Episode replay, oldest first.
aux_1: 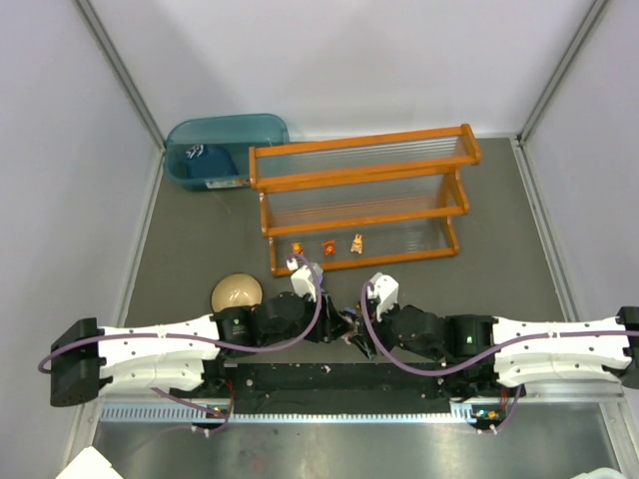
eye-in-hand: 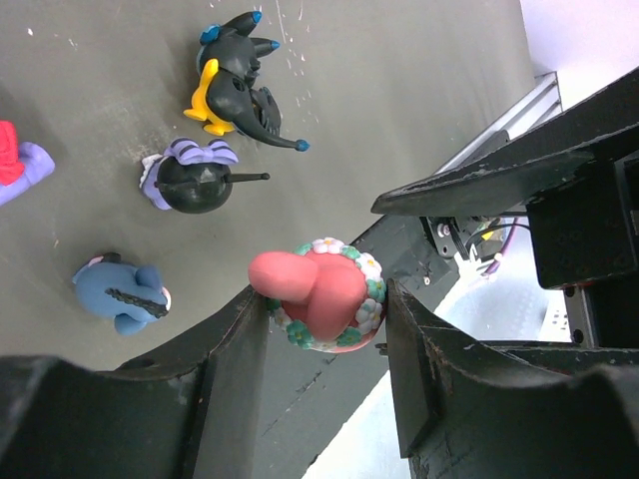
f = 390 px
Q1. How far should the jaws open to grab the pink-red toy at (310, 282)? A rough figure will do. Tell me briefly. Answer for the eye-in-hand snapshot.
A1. Maybe 0.04 meters.

